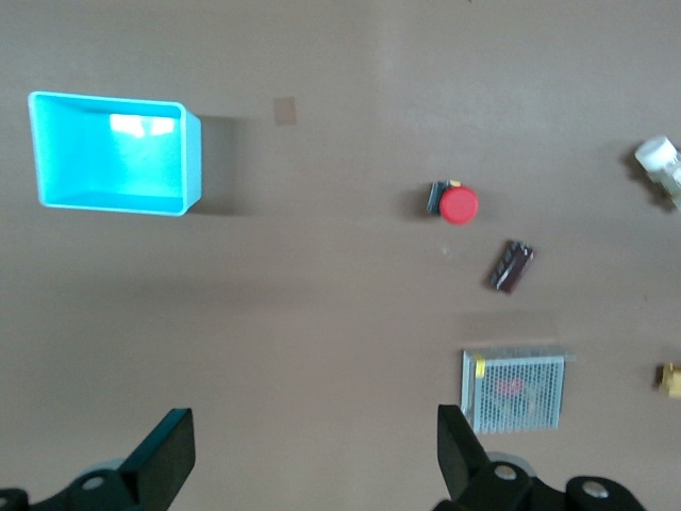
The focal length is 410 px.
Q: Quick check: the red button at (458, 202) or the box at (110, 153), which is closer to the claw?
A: the red button
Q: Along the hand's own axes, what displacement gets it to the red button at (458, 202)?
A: 12.3 cm to the right, then 9.7 cm up, then 25.5 cm forward
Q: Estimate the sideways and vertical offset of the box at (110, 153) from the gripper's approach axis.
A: 25.4 cm to the left, then 15.5 cm up
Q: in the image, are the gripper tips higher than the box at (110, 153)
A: no
